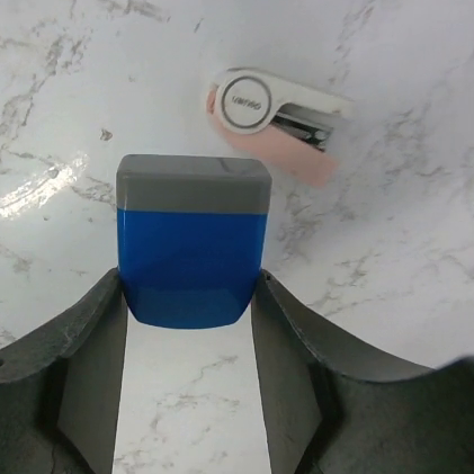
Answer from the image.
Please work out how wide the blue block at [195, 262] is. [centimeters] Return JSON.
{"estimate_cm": 4.4}
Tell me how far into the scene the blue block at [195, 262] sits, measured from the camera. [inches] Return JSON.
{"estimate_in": 5.2}
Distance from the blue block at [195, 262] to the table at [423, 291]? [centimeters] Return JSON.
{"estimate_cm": 18.1}
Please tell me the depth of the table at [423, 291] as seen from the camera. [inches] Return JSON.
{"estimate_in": 10.0}
